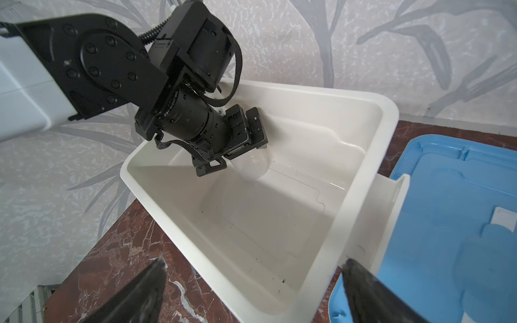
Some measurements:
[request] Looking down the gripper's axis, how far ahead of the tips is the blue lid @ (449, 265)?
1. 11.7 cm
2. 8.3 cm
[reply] 2. 8.3 cm
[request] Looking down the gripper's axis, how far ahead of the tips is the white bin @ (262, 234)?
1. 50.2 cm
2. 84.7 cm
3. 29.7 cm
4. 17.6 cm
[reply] 4. 17.6 cm
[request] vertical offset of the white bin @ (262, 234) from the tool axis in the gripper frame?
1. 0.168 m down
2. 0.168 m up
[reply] 1. 0.168 m down
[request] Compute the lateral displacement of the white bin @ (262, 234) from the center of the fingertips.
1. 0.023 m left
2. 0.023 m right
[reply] 2. 0.023 m right
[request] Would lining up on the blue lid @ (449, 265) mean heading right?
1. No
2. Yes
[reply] 2. Yes
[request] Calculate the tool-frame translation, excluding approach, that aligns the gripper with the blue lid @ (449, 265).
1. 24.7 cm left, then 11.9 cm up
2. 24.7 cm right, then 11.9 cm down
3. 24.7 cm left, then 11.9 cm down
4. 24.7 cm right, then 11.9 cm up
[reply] 2. 24.7 cm right, then 11.9 cm down
